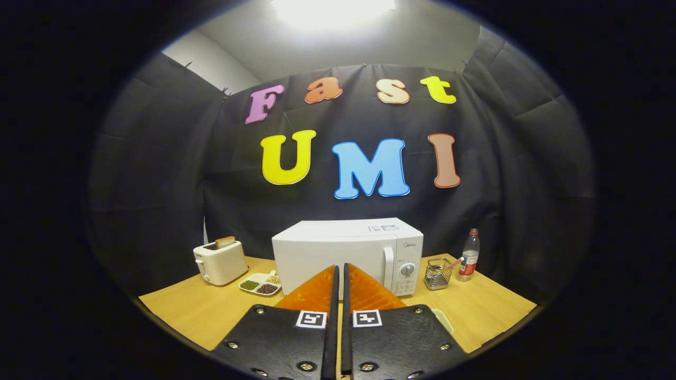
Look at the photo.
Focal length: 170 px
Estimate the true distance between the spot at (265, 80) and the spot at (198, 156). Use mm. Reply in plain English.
2243 mm or so.
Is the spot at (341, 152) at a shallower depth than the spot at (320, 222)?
no
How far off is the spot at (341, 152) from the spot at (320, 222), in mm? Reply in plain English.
The distance is about 393 mm.
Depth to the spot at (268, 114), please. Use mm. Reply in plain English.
879 mm or so.
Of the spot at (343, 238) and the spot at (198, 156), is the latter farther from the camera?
yes
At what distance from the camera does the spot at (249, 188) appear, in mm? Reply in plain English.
836 mm or so.
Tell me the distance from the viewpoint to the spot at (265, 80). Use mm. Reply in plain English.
The depth is 1982 mm.
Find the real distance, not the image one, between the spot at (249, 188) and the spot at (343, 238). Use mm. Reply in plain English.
~678 mm
